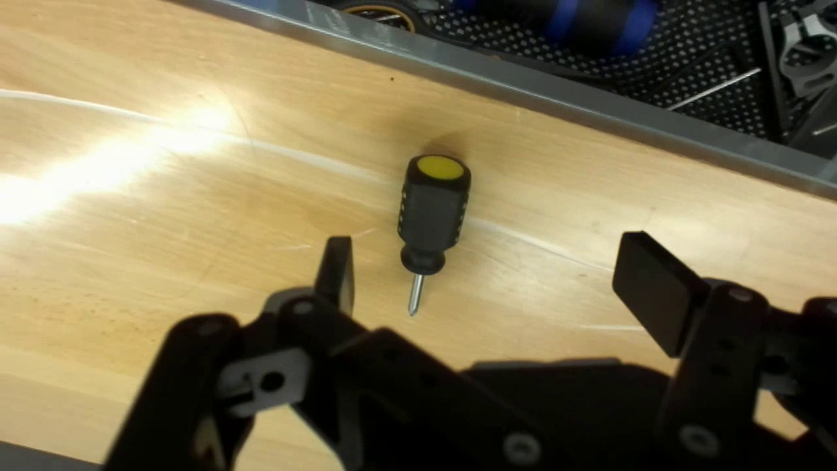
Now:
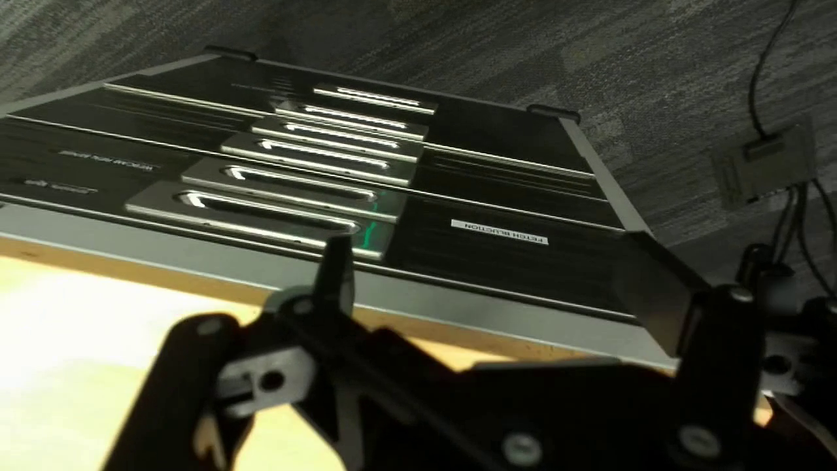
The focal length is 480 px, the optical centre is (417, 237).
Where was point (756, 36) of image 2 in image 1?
out of view
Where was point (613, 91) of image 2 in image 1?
out of view
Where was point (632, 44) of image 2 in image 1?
out of view
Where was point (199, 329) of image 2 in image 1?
on the gripper
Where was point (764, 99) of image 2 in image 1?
out of view
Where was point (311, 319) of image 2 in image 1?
on the gripper
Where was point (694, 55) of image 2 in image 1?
out of view
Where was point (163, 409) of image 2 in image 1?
on the gripper
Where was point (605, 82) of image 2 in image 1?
out of view
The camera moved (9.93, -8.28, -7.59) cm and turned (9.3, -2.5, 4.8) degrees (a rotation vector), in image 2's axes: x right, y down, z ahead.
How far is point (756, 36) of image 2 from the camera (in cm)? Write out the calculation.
Same point in image 1: out of view, so can't triangulate
Estimated depth ≈ 107.2 cm
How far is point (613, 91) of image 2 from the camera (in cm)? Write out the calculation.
Same point in image 1: out of view, so can't triangulate
Estimated depth ≈ 115.5 cm
